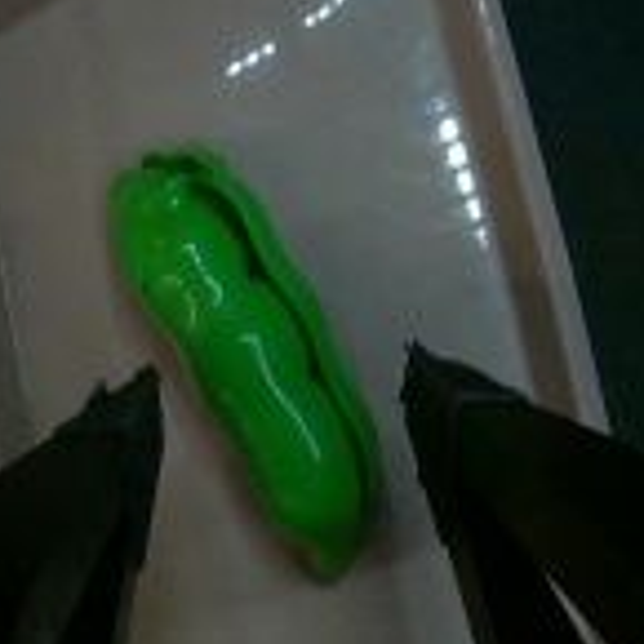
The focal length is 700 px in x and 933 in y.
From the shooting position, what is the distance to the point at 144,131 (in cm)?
18.2

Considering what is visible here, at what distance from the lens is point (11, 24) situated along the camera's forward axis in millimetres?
181

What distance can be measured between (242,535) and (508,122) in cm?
10.4

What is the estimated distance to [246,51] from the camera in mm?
184

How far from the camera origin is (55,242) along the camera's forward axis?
17.9cm

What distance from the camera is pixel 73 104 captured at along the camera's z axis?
0.596 ft

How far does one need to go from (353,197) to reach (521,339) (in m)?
0.051

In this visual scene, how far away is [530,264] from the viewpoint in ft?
0.595

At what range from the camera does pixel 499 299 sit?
0.604 feet

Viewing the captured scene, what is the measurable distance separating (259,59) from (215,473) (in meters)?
0.082

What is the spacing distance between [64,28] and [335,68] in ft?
0.242

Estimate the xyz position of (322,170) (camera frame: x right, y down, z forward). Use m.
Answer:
(0.000, -0.030, 0.184)

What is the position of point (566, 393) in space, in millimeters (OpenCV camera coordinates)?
(60, 13, 179)

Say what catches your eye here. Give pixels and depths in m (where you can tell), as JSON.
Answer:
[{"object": "pea", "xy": [237, 357]}, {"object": "pale-pink plate", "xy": [37, 11], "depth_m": 0.182}]

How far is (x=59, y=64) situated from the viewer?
0.597ft
